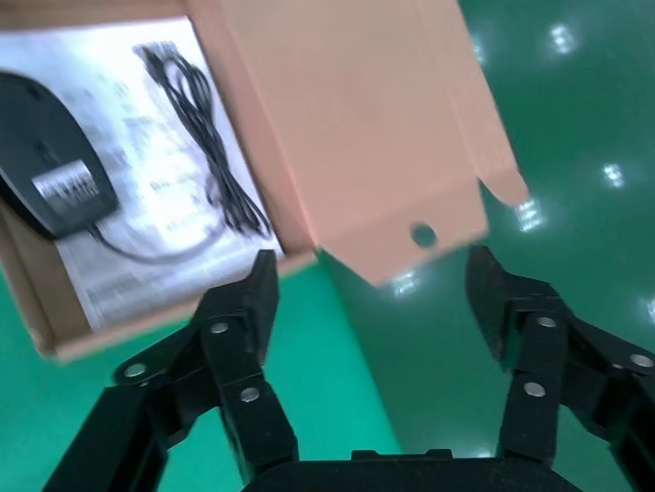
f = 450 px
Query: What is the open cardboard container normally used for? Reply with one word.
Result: Packaging
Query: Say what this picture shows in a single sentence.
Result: A black gripper is held near an open cardboard box containing a dark corded device and a printed sheet, on a green surface.
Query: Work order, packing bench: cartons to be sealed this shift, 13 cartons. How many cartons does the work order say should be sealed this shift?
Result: The work order says 13 cartons should be sealed.
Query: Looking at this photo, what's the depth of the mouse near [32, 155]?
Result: Approximately 10.7 in.
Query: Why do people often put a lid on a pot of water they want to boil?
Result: To heat it faster
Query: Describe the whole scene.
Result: An open brown cardboard box sits on a shiny green surface, holding a dark rounded device with a bundled black cable on top of a printed white sheet. The black jaws of a gripper reach in from the bottom of the view. Bright reflections of lights show on the green surface.
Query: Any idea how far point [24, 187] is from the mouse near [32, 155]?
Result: Approximately 0.8 in.
